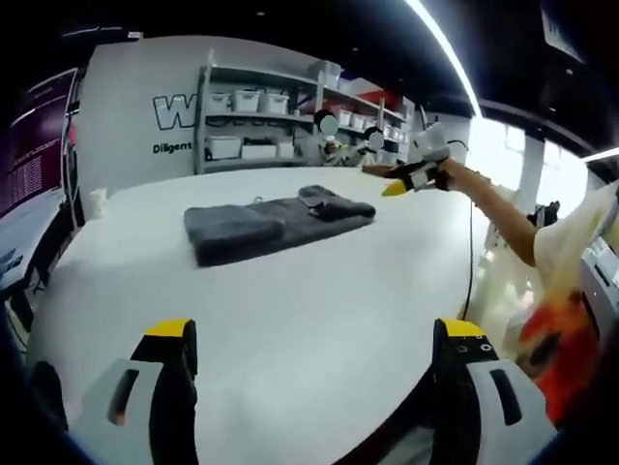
[request] What's the z-distance of the spot at pixel (310, 201) from the camera?
[reply] 0.570 m
[request] What is the distance between the camera and the spot at pixel (321, 293)?
[reply] 0.253 m
[request] how much further back is the spot at pixel (459, 129) compared to the spot at pixel (168, 313)
[reply] 4.060 m
[request] From the camera, how far is the spot at pixel (329, 241)?
[reply] 0.383 m
[request] Tell me the distance between the camera and the spot at pixel (281, 94).
[reply] 2.589 m
